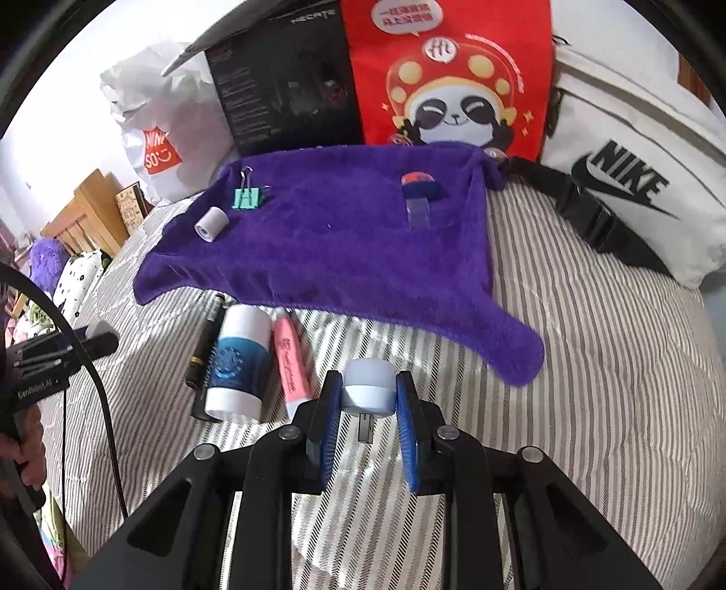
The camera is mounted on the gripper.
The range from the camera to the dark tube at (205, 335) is 0.187 meters.
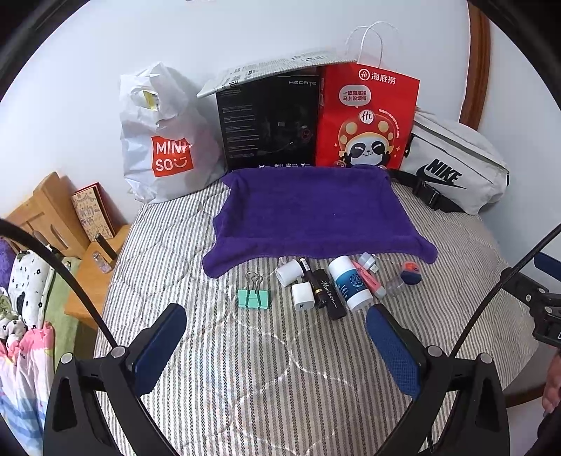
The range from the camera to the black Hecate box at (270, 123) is 0.402 meters.
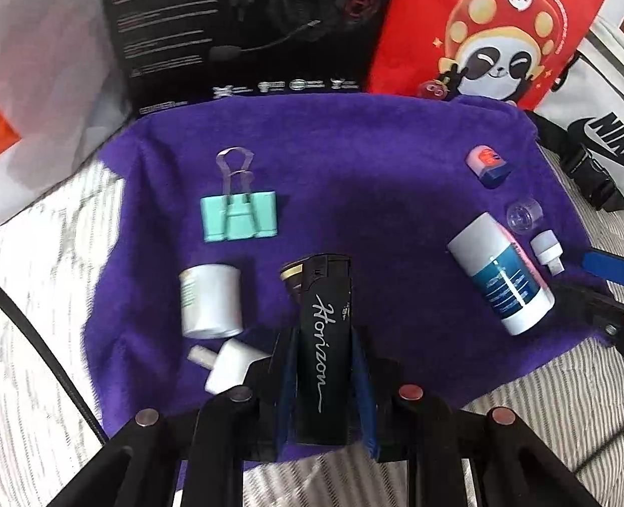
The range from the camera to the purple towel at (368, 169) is 0.215 meters.
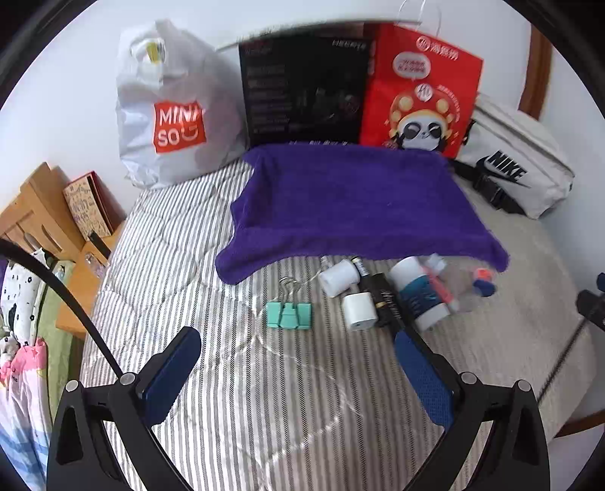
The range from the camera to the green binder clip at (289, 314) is 0.219 meters.
